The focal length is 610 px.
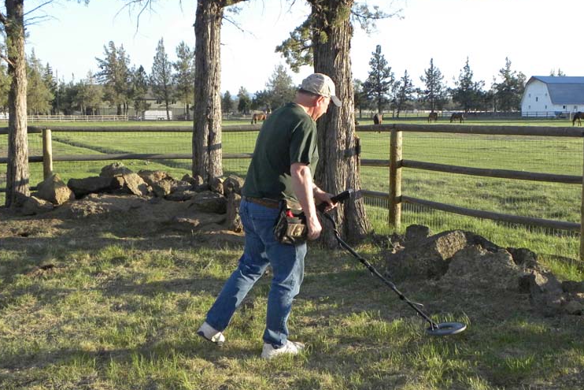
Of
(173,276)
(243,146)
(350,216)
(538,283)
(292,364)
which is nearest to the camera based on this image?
(292,364)

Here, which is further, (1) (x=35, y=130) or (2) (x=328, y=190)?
(1) (x=35, y=130)

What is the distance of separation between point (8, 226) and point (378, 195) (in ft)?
17.4

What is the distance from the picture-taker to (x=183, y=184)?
10169 mm

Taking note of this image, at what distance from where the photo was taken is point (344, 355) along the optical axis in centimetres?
439

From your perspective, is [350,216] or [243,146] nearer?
[350,216]

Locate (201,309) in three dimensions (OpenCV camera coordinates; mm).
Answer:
(-795, 1006, 5420)

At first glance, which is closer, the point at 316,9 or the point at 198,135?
the point at 316,9

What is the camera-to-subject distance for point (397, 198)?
28.6 feet

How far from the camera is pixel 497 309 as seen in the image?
5.21m

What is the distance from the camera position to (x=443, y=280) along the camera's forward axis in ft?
19.2

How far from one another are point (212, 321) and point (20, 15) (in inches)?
291

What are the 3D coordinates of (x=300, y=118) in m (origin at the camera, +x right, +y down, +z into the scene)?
(0.05, -0.51, 4.04)

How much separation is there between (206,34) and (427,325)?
278 inches

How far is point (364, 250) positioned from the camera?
7.48 metres

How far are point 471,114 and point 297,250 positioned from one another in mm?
75599

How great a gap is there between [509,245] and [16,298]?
573 cm

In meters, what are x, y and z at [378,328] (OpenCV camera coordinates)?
(0.67, 1.05, 4.81)

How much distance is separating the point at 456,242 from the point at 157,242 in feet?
12.7

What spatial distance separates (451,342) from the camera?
456cm

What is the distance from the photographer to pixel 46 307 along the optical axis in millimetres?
5539

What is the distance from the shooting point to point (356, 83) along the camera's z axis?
234ft

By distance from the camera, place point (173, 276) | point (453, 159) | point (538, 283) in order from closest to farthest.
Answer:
point (538, 283) < point (173, 276) < point (453, 159)
